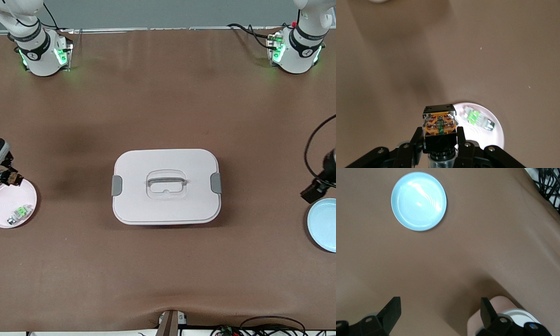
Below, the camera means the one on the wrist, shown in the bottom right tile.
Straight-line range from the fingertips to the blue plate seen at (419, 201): 39 cm.
